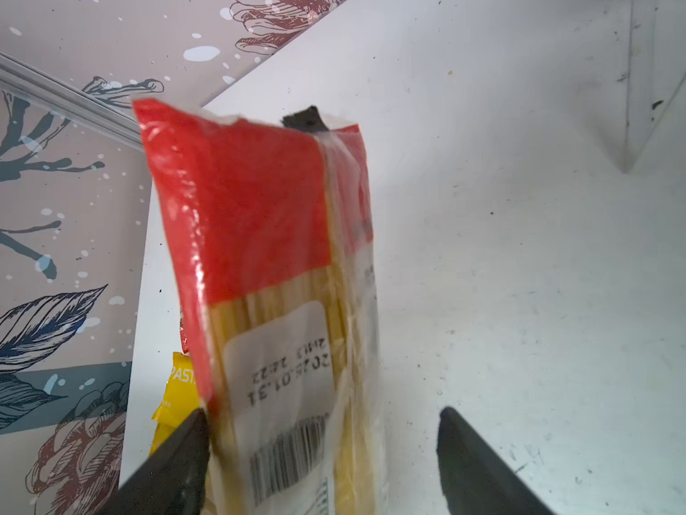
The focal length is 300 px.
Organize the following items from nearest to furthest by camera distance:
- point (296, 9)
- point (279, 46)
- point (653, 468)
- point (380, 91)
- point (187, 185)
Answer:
1. point (187, 185)
2. point (653, 468)
3. point (380, 91)
4. point (296, 9)
5. point (279, 46)

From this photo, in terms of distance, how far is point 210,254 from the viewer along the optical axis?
0.262 feet

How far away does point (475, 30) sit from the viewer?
0.30m

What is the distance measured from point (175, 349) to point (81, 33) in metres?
0.50

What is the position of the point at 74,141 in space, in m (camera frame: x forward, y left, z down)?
(0.560, 0.531, -0.215)

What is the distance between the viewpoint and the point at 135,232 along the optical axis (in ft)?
2.09

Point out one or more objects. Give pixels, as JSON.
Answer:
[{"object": "held red packet", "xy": [251, 218]}]

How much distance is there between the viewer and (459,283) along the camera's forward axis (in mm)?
269

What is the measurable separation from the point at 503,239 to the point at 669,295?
0.10m

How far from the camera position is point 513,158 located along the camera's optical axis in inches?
10.30

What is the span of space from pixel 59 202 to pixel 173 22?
0.37 metres

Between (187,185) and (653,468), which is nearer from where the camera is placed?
(187,185)

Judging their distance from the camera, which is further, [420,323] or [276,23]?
[276,23]

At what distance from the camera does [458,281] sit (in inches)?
10.63

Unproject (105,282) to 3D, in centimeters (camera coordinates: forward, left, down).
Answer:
(57.6, 47.4, 4.7)

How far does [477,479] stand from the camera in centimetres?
7.4

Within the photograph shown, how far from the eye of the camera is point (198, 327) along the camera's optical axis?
0.266ft

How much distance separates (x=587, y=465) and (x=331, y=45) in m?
0.47
